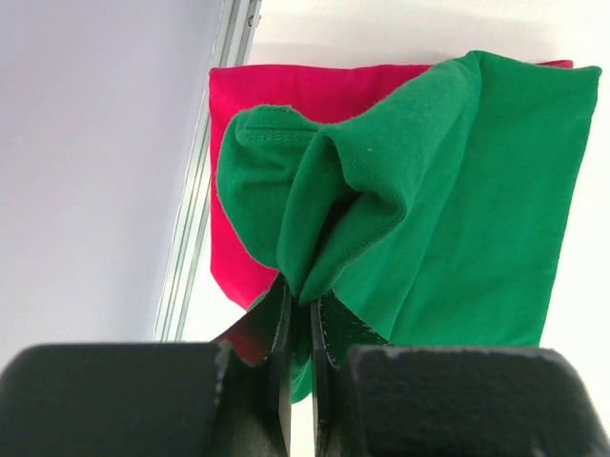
Which is farther from the spot the photo was taken from, the green t-shirt near (449, 209) or pixel (213, 312)? Pixel (213, 312)
Which is the closer of the two, pixel (66, 181) or the magenta-pink t-shirt near (277, 90)? The magenta-pink t-shirt near (277, 90)
Camera distance of pixel (27, 22)? No need to be exact. Write numbers in words. Twenty-four centimetres
What's the range from the camera to the metal frame rail near (196, 200)? No need to be exact. Write numbers in words. Thirty-nine centimetres
Is distance camera to pixel (371, 29) smaller than 50 centimetres? Yes or no? Yes
What's the distance from my viewpoint to pixel (442, 329)? No need to be exact. Write numbers in words. Twenty-two centimetres
If I'm looking through this camera, how far away is pixel (331, 118)? No need to be exact. Write numbers in words. Twenty-four centimetres
